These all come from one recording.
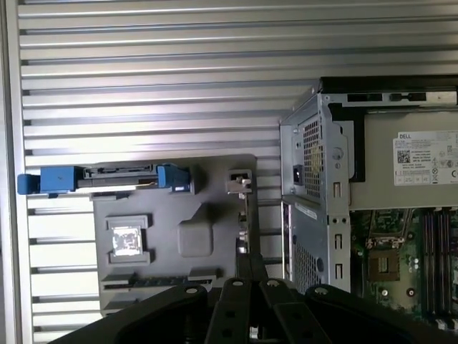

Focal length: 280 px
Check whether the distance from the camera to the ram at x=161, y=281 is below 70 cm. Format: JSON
{"value": true}
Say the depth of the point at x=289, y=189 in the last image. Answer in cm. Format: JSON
{"value_cm": 36.3}
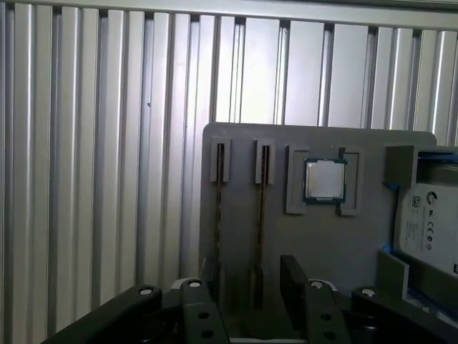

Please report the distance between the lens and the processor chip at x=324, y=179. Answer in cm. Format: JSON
{"value_cm": 23.5}
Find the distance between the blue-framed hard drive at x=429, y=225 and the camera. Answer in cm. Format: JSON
{"value_cm": 20.6}
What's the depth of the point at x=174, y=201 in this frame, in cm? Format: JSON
{"value_cm": 25.4}
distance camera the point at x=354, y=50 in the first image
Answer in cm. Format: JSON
{"value_cm": 37.5}
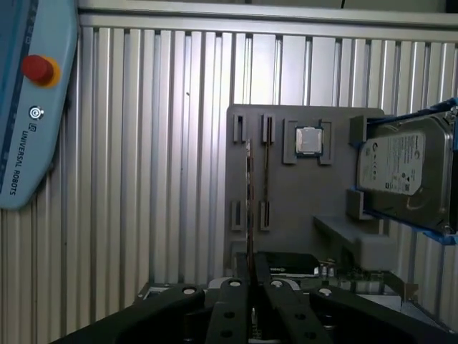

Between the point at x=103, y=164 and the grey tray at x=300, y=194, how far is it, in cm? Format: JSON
{"value_cm": 25.9}
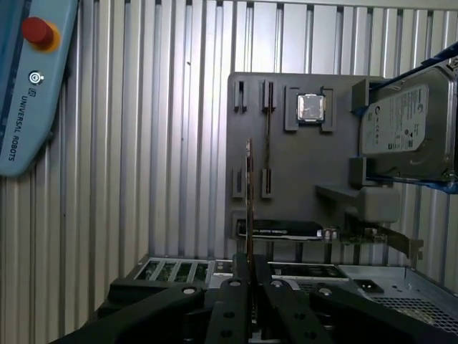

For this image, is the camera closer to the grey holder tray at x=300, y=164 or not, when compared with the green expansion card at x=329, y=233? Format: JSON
{"value": false}
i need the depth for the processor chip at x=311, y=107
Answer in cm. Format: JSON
{"value_cm": 34.8}
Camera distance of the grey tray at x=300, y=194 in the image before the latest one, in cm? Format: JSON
{"value_cm": 36.7}
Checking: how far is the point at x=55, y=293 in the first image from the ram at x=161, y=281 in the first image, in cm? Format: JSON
{"value_cm": 15.1}
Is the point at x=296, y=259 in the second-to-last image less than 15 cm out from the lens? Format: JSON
{"value": false}
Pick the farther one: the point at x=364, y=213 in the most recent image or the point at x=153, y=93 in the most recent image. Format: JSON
{"value": "point at x=153, y=93 in the most recent image"}
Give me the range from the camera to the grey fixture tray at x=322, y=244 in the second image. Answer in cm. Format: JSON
{"value_cm": 25.0}
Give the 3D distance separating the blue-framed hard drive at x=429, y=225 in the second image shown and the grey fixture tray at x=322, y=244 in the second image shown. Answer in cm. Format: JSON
{"value_cm": 8.2}
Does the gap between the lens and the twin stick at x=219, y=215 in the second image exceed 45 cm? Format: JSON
{"value": false}
